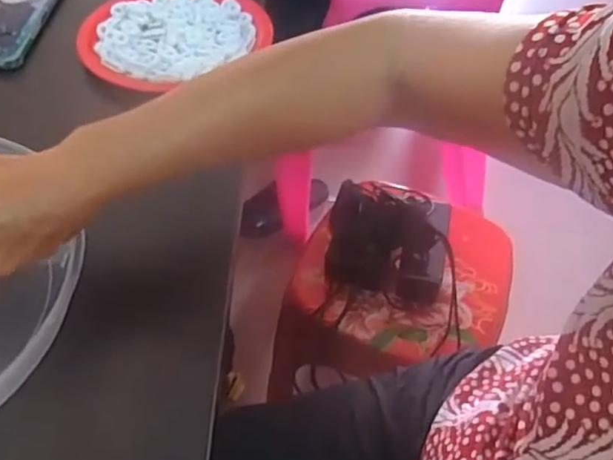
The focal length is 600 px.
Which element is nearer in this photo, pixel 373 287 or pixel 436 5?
pixel 373 287

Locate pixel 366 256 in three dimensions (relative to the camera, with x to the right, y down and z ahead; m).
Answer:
(0.076, 0.033, 0.749)

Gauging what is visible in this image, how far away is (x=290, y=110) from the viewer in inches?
13.41

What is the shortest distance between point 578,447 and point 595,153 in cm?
13.3

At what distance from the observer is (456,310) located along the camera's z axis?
0.737 m

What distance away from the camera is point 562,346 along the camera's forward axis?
0.965 feet

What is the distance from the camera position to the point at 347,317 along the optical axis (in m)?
0.729

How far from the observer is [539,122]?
0.267 metres

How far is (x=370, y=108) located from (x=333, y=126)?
0.078ft

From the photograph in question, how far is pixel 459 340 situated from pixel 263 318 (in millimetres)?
530

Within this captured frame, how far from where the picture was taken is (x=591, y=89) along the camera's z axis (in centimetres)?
24.3

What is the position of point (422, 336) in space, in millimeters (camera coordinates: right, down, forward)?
(138, 127, 712)

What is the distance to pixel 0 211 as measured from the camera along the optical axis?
0.321 meters

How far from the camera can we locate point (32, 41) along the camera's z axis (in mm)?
549

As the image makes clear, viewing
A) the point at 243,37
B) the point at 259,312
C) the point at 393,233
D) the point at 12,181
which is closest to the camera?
the point at 12,181

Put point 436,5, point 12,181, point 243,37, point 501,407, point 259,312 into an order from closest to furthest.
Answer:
point 12,181 → point 501,407 → point 243,37 → point 436,5 → point 259,312

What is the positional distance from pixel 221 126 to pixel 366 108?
8.4 centimetres

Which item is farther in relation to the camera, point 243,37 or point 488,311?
point 488,311

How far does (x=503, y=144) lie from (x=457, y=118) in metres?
0.030

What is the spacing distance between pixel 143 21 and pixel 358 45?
300 millimetres

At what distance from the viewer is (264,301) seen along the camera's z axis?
3.889 feet

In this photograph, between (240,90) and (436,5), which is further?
(436,5)

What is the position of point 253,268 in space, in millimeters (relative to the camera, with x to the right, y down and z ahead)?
(-104, 77, 1216)
